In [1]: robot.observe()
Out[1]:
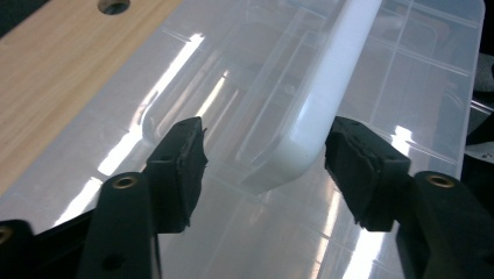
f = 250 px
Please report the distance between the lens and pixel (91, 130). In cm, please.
about 31 centimeters
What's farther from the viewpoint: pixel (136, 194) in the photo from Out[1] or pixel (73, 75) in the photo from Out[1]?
pixel (73, 75) in the photo from Out[1]
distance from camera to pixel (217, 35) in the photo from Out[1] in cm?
about 39 centimeters
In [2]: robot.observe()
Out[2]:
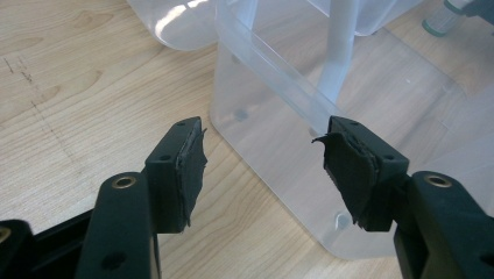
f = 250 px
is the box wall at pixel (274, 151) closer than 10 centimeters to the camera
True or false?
false
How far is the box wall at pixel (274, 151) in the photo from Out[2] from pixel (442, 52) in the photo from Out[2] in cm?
about 33 centimeters
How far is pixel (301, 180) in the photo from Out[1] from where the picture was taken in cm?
about 30 centimeters
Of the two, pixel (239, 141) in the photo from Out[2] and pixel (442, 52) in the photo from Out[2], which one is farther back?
pixel (442, 52) in the photo from Out[2]
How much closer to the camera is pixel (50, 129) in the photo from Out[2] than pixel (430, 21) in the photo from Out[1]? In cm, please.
23 centimeters
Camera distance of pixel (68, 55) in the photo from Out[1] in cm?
about 35 centimeters
